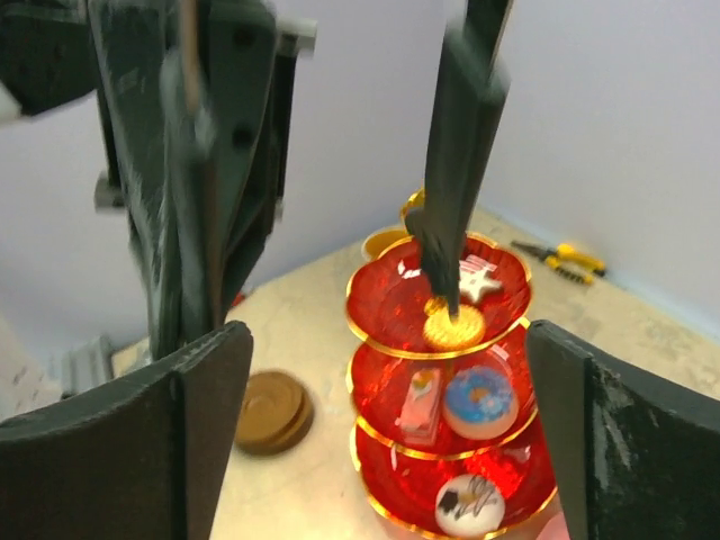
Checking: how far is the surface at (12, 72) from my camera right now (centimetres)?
25.9 cm
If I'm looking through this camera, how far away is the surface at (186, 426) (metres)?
0.104 m
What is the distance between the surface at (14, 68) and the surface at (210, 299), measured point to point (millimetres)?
188 mm
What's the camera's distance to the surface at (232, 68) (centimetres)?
17.0 cm
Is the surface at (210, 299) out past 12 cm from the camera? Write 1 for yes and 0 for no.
1
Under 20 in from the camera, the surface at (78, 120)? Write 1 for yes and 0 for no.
0
